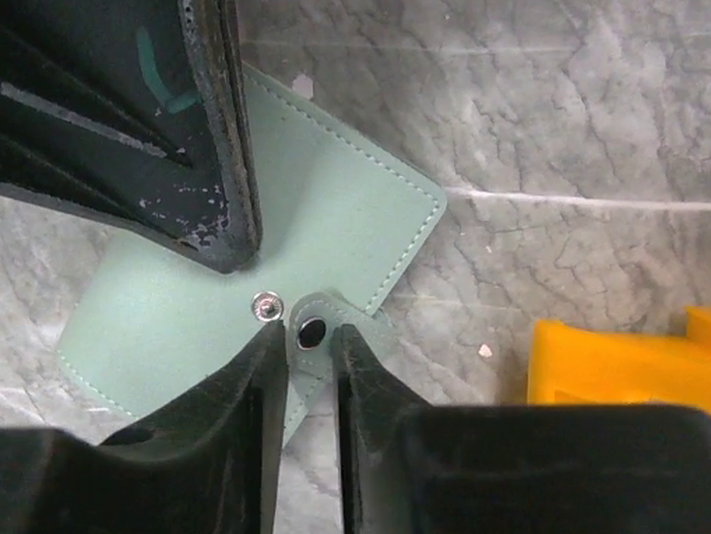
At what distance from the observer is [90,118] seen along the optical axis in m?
0.10

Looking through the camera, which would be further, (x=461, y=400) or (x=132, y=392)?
(x=461, y=400)

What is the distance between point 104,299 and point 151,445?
13.1 cm

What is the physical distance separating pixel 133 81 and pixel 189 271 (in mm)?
65

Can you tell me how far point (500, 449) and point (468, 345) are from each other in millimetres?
144

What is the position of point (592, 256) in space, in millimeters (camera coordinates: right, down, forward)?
(72, -3, 169)

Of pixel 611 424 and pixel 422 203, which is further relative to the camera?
pixel 422 203

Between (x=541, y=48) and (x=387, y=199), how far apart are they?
6.4 cm

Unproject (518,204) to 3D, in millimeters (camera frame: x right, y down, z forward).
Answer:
(49, -19, 166)

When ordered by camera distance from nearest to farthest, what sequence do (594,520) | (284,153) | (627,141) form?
(594,520) → (284,153) → (627,141)

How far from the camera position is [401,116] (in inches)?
6.36

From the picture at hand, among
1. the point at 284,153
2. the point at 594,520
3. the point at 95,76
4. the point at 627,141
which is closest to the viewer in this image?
the point at 594,520

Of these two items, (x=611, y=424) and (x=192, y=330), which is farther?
(x=192, y=330)

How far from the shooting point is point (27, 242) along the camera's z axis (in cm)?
17.0

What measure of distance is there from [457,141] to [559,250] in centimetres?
4.5

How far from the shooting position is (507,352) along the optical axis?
0.17 metres

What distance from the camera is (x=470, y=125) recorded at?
162 mm

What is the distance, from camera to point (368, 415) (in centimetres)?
8.3

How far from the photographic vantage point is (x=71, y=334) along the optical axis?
160 millimetres

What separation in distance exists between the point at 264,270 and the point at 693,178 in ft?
0.42

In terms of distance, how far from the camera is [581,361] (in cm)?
13.4

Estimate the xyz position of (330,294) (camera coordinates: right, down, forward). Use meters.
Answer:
(-0.007, 0.007, 0.149)

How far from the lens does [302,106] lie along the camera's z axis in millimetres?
139
